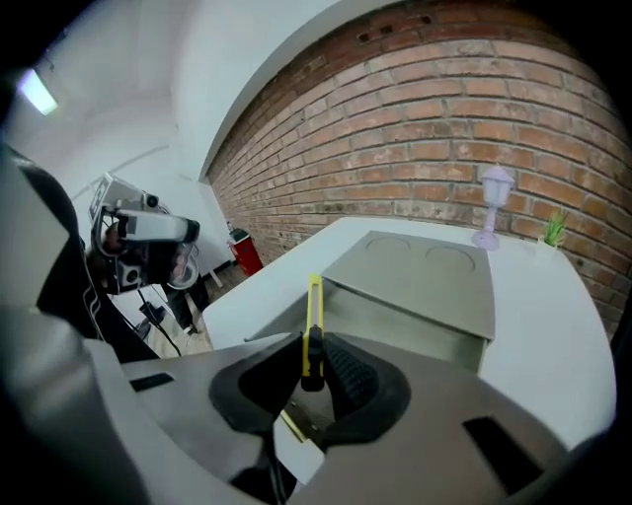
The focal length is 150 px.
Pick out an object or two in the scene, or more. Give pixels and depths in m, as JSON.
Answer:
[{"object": "box", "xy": [415, 297], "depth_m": 0.154}, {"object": "knife", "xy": [314, 315], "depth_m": 0.118}]

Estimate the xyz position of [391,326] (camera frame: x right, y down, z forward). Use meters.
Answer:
(0.098, 0.094, 0.172)

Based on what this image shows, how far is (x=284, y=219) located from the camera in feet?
3.016

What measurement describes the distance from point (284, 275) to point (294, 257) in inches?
3.03

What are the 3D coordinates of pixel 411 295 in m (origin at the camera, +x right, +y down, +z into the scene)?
(0.114, 0.048, 0.158)

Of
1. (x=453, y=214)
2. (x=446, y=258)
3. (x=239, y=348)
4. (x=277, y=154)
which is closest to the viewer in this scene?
(x=239, y=348)

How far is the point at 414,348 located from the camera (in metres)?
0.137

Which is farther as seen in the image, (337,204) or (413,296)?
(337,204)

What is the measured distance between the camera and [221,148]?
99.3 cm

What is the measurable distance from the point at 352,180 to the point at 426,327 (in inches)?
19.85

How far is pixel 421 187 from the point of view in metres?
0.362

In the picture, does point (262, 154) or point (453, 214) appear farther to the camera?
point (262, 154)

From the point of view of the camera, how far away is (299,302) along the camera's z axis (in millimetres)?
216

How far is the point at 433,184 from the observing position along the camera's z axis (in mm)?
335

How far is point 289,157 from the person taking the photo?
625 mm

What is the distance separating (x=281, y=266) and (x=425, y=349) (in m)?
0.338

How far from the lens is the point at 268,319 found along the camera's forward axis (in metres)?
0.242

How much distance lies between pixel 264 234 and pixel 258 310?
108.4cm
